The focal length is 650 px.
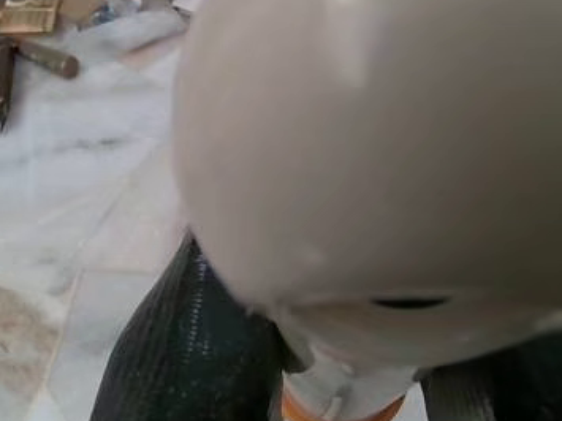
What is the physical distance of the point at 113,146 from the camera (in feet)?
3.518

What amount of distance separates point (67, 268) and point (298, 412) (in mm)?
863

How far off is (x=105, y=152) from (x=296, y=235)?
104.0 cm

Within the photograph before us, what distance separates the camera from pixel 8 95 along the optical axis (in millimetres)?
1101

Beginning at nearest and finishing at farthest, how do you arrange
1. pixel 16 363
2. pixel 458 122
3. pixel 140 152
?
pixel 458 122
pixel 16 363
pixel 140 152

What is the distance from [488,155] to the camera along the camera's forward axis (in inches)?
2.53

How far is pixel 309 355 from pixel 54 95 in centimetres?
114.9

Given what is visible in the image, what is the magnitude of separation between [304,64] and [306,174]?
1.2 centimetres

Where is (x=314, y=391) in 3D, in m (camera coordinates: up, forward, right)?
(-0.030, 0.109, 0.006)

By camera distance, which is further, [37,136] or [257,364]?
[37,136]

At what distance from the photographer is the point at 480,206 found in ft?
0.212

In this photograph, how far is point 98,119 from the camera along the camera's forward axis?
110.6 centimetres

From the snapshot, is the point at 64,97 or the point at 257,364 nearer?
the point at 257,364

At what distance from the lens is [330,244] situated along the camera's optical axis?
6.7cm

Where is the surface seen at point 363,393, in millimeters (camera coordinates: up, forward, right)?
(-28, 103, 13)

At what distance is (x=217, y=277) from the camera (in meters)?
0.070

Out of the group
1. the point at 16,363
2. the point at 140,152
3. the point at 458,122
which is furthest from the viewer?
the point at 140,152

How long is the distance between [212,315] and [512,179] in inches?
1.30

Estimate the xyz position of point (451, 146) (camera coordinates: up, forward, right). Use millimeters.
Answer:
(6, 64, 17)

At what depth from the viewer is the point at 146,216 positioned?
992mm

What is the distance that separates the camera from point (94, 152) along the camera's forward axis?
106.2 centimetres

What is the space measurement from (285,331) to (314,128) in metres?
0.023
